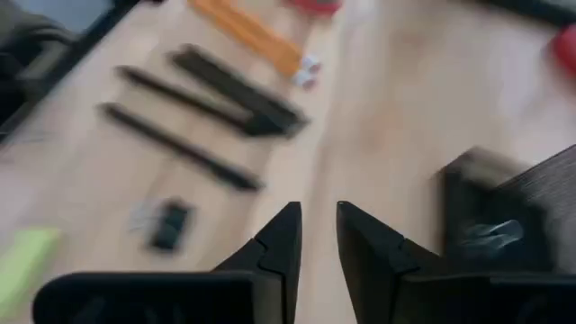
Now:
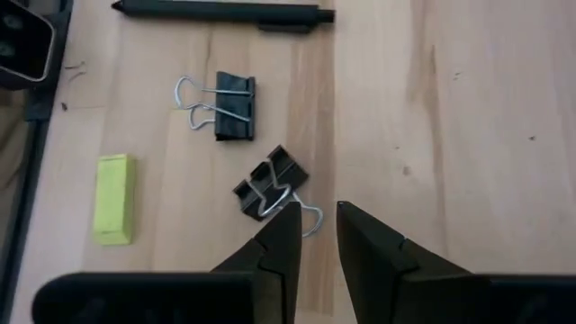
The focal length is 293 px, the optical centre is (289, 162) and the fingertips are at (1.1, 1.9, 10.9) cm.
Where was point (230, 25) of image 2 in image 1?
[191, 161]
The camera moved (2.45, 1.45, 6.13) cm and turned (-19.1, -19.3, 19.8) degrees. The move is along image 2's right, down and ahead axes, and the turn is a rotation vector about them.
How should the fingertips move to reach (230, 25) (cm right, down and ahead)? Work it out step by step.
Same point in image 1: (191, 161)
Lens distortion: small
With the camera's turn undone = (191, 161) rotated by (19.1, 19.3, -19.8) degrees = (279, 80)
Disparity in y = 80 - 25 = 55 px
Pixels from centre = 80 - 162 = -82 px
Depth = (focal length · move down - pixels from centre · move ahead) / disparity = (293 · 1.45 - (-82) · 6.13) / 55 = (424.85 - (-502.66)) / 55 = 927.51 / 55 = 16.9 cm
Right of the camera = (x - centre x) · depth / focal length = (230 - 289) · 16.9 / 293 = -3.4 cm
Down from the camera = (y - centre y) · depth / focal length = (25 - 162) · 16.9 / 293 = -7.9 cm
From the fingertips = (right, down, depth) - fingertips = (-3.4, -7.9, 16.9) - (1.1, 1.9, 10.9) = (-4.5, -9.8, 6.0) cm
Between the fingers? no
